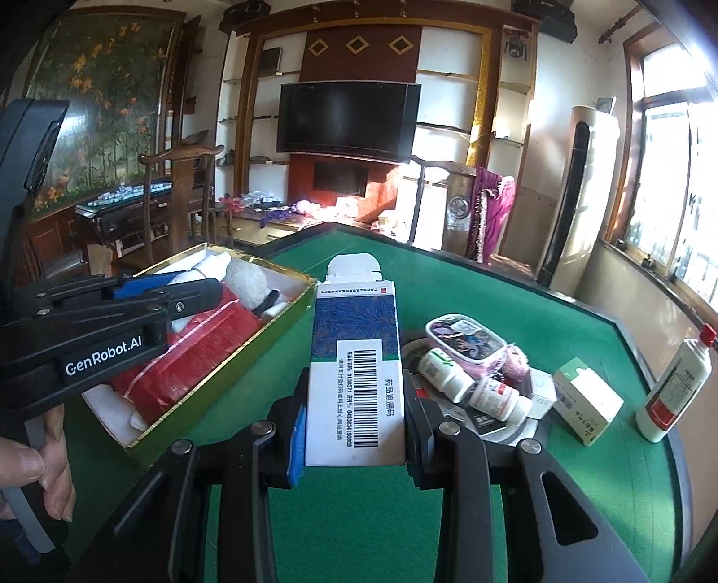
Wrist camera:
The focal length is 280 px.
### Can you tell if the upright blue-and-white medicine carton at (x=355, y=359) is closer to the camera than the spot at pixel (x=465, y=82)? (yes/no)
Yes.

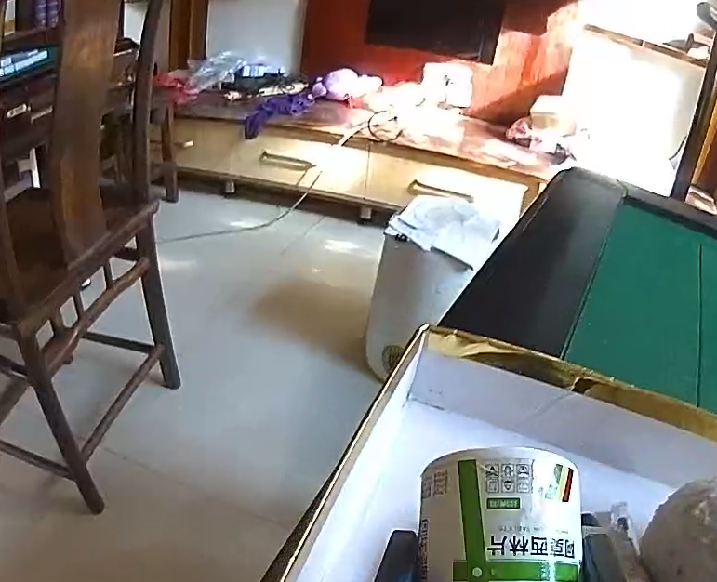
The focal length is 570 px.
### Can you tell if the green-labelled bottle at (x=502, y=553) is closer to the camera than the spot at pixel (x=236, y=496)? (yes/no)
Yes.

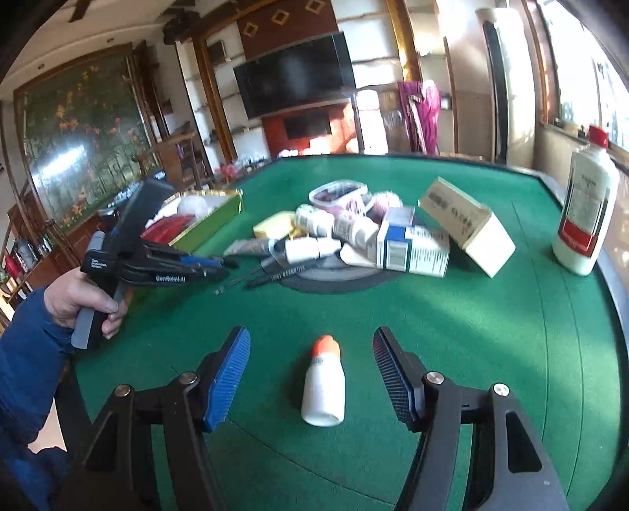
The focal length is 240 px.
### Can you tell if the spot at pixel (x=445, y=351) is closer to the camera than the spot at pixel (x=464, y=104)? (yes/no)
Yes.

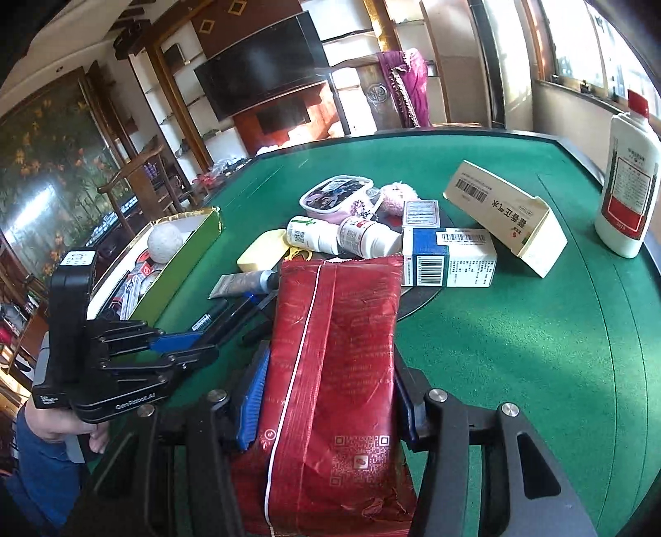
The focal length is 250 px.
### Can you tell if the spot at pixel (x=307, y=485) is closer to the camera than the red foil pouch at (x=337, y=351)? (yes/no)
Yes.

